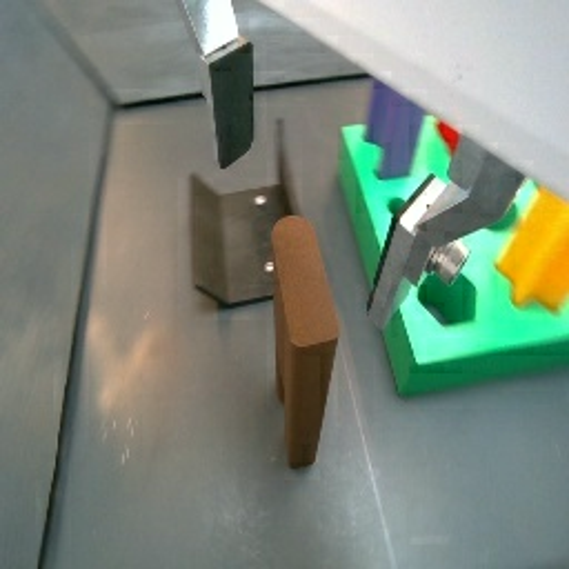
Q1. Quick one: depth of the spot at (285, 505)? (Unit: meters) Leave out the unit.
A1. 0.270

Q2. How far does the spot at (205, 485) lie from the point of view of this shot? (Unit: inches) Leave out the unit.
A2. 10.9

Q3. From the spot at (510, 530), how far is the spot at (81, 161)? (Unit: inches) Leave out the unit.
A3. 20.1

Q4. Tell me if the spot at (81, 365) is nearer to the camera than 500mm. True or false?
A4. True.

